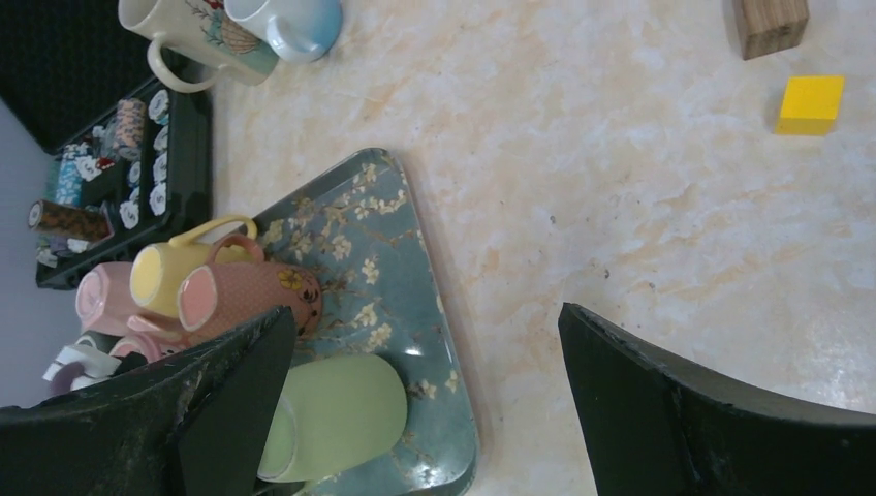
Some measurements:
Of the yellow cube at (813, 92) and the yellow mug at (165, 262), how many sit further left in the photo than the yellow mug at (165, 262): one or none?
none
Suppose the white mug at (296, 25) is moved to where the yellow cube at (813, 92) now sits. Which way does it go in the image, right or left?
right
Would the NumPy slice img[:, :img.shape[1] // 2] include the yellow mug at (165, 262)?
yes
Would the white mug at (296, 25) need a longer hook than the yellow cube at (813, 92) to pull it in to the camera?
yes
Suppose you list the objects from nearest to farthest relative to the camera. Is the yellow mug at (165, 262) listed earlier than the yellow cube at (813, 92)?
no
